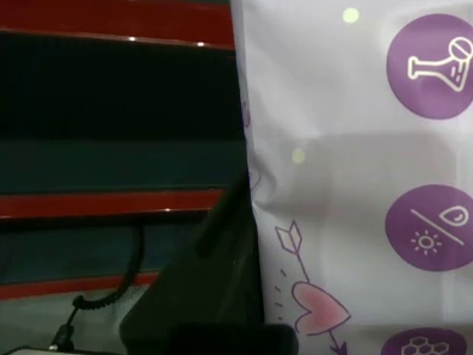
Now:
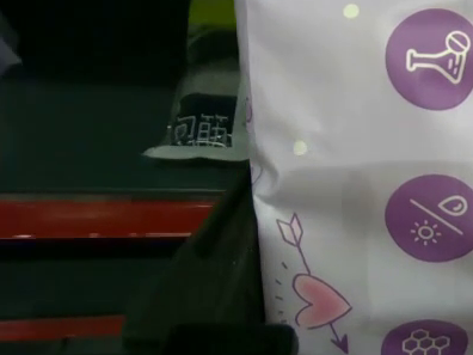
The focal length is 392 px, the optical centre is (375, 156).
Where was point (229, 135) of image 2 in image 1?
out of view
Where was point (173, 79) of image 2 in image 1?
out of view
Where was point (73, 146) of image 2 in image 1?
out of view
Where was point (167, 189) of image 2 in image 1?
out of view
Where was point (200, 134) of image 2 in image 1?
out of view
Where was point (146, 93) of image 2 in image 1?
out of view
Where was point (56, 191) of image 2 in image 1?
out of view
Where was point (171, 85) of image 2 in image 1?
out of view
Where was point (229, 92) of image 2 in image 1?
out of view
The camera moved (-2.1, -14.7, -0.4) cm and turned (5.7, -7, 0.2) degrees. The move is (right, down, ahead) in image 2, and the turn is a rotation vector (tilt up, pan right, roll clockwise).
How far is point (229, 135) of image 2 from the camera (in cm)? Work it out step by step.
In image 1: out of view, so can't triangulate
Depth by eye ~ 36.5 cm
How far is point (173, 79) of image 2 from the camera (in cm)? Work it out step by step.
In image 1: out of view, so can't triangulate
Depth by eye ~ 44.0 cm
